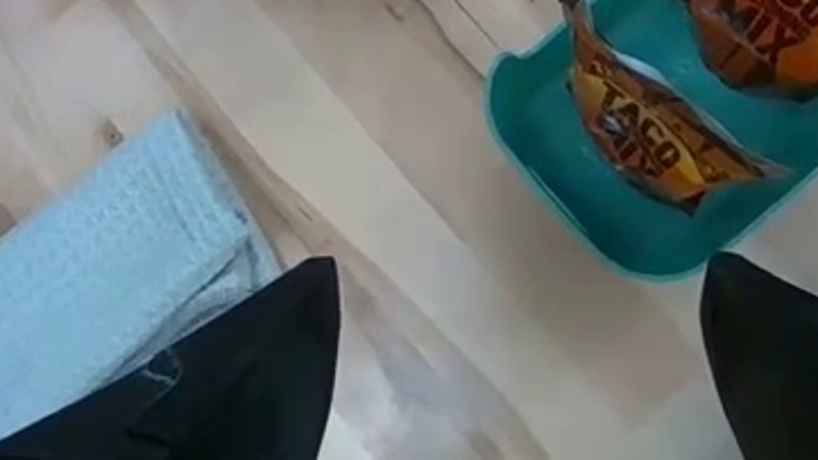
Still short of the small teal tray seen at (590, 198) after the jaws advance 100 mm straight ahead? yes
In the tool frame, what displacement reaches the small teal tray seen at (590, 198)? right by 41 mm, down by 66 mm, forward by 195 mm
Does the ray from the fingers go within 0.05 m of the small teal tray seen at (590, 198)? no
